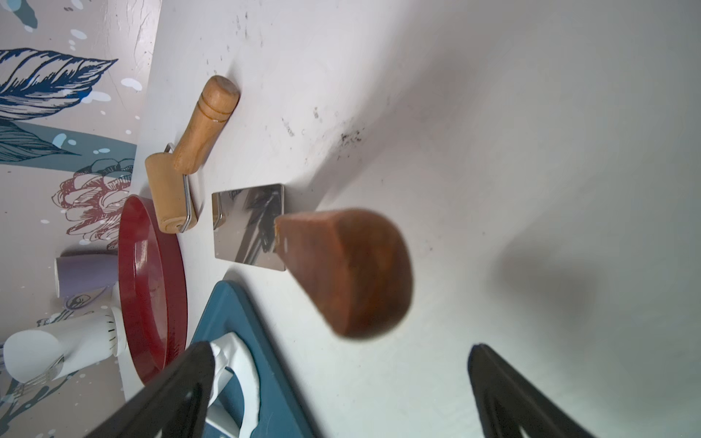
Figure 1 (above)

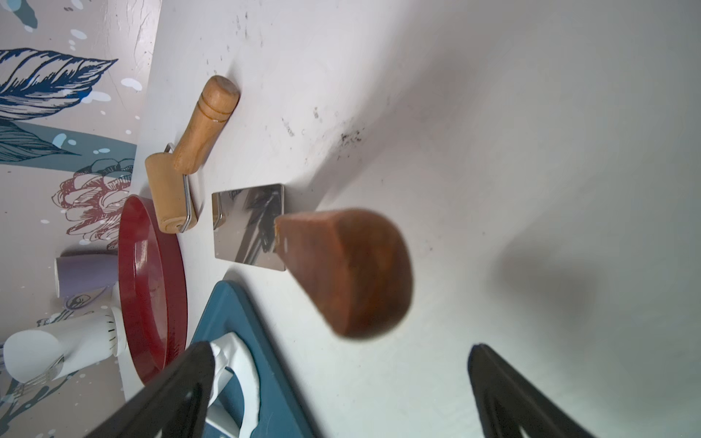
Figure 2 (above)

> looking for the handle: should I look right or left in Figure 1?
left
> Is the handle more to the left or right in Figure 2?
left
